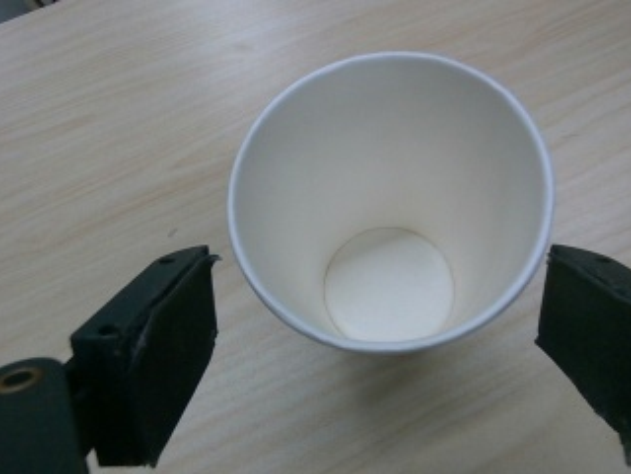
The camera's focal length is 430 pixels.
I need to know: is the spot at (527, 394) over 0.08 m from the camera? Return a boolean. true
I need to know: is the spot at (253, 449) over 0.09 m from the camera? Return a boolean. true
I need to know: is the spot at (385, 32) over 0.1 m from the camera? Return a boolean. true
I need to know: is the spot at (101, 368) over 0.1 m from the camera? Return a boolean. false
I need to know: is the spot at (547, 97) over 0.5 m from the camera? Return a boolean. false
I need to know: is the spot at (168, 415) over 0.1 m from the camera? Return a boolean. false
